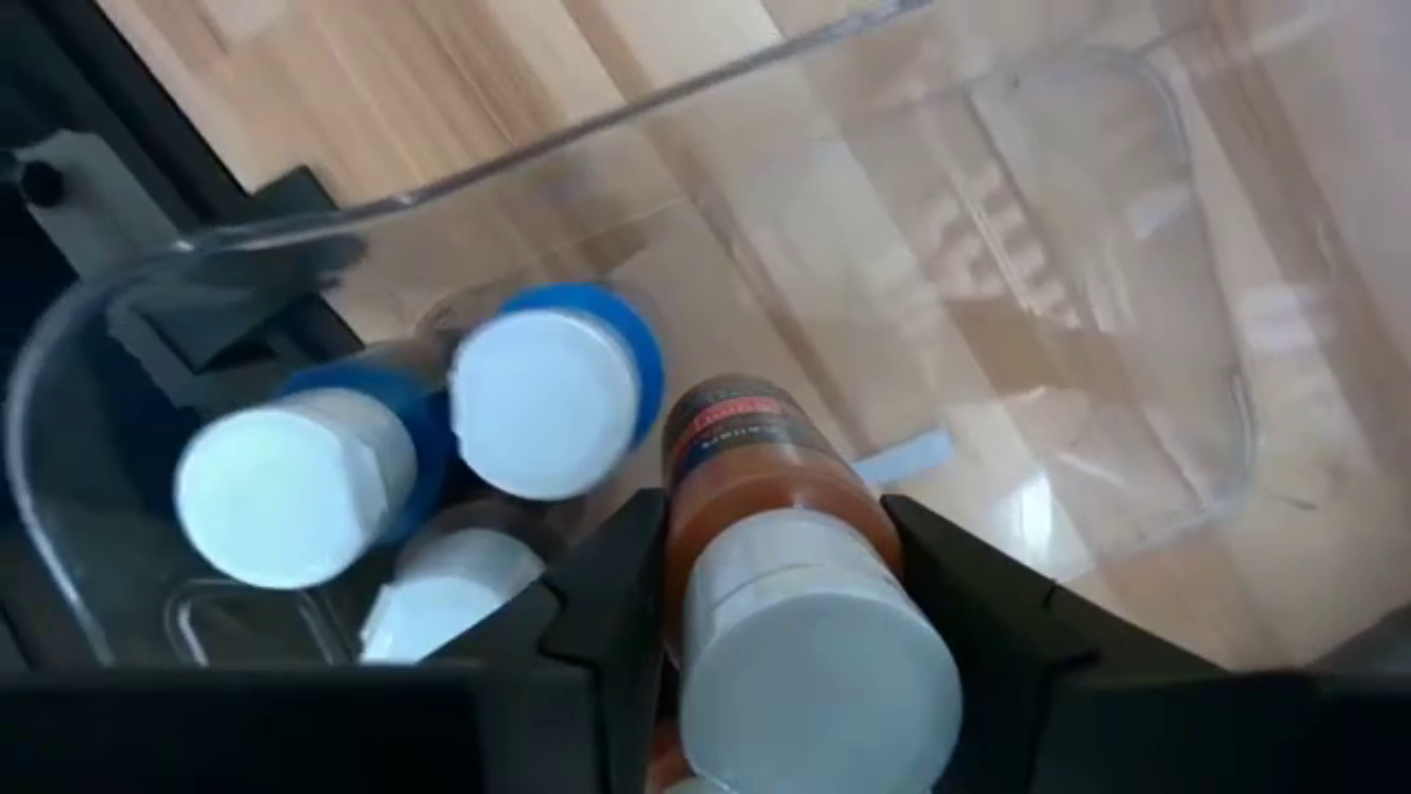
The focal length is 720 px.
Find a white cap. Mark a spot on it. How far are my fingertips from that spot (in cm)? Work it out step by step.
Where the fingertips would meet: pixel (774, 521), depth ≈ 10.9 cm
White cap: pixel (821, 687), depth ≈ 6.4 cm
Forward = object depth − fingertip depth = 6.4 − 10.9 = -4.5 cm
Right of the fingertips ≈ 0.0 cm
Down from the fingertips ≈ 0.7 cm
Straight-line distance = √(forward² + right² + down²) = √((-4.5)² + 0.0² + 0.7²) = 4.6 cm
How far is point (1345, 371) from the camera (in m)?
0.21
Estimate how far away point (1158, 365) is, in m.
0.21
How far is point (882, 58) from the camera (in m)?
0.19
